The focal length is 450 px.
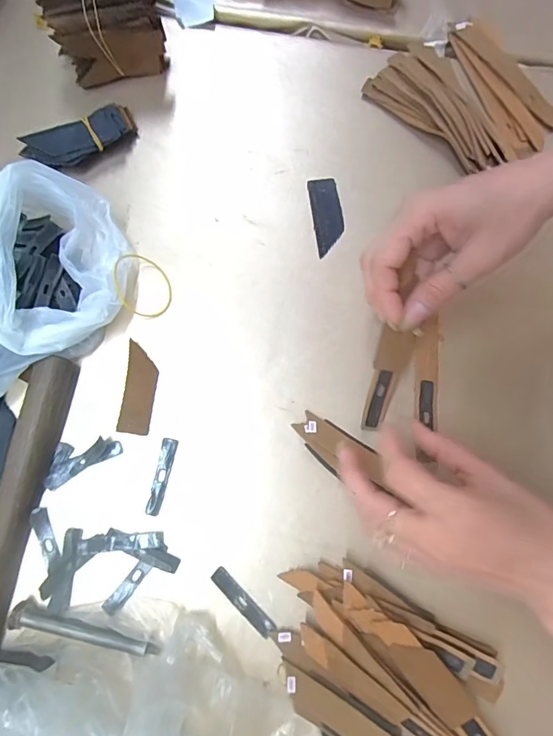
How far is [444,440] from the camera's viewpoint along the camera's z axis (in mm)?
291

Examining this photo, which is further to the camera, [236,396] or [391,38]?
[391,38]

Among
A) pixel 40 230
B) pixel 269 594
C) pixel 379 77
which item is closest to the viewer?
pixel 269 594

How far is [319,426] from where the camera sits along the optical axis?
322 mm

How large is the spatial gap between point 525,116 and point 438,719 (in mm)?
450

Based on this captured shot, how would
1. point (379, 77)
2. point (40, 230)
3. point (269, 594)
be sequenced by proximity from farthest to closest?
point (379, 77) → point (40, 230) → point (269, 594)

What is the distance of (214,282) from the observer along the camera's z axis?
34.6cm

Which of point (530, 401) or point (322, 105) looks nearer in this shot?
point (530, 401)

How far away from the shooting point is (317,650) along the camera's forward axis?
0.945 ft

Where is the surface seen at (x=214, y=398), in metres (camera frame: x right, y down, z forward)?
(-0.046, 0.022, 0.330)

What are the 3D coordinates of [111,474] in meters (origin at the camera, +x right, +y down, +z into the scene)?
(-0.116, 0.075, 0.316)

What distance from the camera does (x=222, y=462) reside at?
32.2 centimetres

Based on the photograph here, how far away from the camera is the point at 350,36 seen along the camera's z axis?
39.6 cm

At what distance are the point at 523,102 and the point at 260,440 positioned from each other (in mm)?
353

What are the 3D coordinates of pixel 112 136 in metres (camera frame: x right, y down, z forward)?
(-0.128, -0.181, 0.353)

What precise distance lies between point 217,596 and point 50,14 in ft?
1.411

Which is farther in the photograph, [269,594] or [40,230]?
[40,230]

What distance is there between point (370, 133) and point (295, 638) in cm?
38.6

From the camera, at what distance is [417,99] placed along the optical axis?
1.213 ft

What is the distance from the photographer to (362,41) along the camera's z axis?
1.298ft

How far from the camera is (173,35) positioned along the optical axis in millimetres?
388

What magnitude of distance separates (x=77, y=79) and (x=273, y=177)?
18.2 centimetres

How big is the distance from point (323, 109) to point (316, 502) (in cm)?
32.0
